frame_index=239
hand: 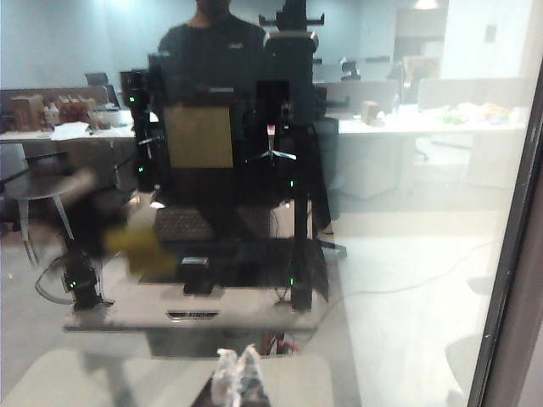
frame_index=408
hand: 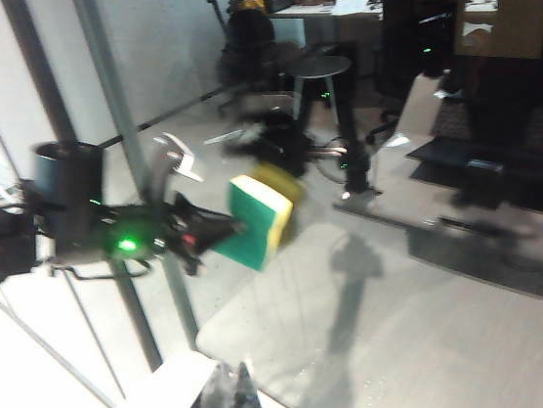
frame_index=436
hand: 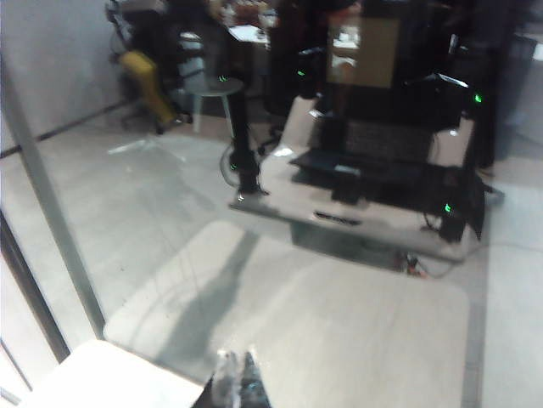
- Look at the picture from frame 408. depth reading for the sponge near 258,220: 505 millimeters
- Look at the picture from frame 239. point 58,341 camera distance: 1023 millimeters
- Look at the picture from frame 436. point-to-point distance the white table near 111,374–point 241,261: 394 millimeters
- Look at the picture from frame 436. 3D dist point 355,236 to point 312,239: 118 millimeters
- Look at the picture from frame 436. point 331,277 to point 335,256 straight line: 86 millimeters
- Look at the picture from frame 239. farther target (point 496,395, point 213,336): point 213,336
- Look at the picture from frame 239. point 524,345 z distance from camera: 316 millimeters
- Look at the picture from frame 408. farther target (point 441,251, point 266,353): point 441,251
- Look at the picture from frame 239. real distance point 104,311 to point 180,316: 225 millimeters
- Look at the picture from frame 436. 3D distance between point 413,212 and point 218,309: 640 millimeters
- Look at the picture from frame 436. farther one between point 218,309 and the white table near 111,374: point 218,309
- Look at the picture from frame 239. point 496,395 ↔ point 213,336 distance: 788 millimeters
